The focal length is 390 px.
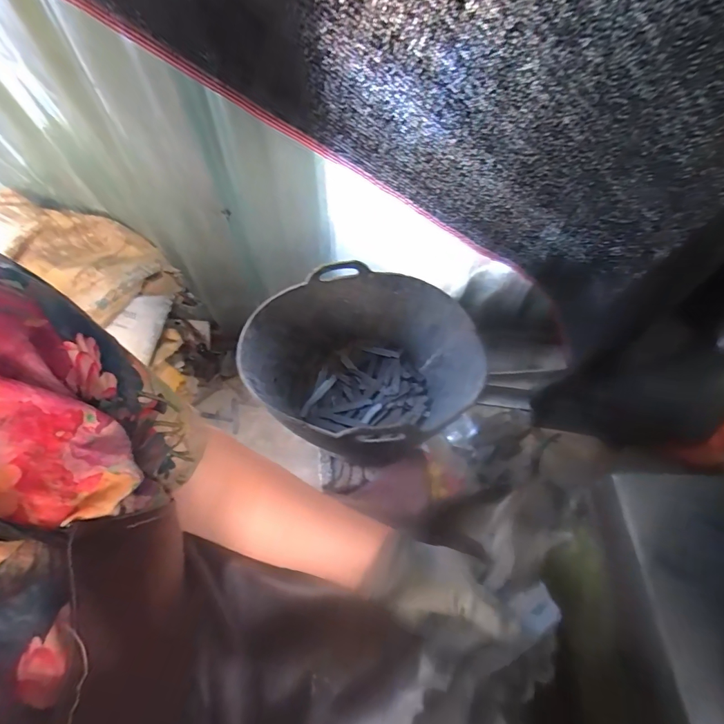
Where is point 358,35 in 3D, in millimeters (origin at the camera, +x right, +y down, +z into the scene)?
(-5, -461, 556)

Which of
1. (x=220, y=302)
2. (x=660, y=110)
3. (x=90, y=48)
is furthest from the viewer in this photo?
(x=220, y=302)

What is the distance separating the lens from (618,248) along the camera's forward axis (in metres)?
1.006

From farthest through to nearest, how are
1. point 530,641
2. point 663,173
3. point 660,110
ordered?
point 663,173 → point 660,110 → point 530,641

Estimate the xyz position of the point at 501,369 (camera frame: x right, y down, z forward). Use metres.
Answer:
(0.471, 0.025, 1.331)

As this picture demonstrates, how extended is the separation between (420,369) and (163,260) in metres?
0.794

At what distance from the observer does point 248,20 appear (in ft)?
1.728

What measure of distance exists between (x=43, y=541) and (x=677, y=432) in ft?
4.665

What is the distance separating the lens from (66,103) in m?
0.762

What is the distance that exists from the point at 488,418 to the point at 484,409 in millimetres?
33

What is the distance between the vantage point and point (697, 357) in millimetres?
1258

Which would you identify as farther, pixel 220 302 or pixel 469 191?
pixel 220 302

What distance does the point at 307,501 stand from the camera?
1.251ft

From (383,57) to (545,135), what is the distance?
1.162 ft

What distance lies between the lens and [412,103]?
2.100 ft

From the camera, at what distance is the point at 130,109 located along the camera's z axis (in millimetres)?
752

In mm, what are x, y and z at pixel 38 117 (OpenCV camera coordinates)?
(-658, -498, 799)

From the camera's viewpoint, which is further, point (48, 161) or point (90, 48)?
point (48, 161)

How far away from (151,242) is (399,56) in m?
0.848

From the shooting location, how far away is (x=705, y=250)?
40.49 inches

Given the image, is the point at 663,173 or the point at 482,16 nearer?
the point at 482,16

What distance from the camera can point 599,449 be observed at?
1.215m

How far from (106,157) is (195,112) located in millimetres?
243
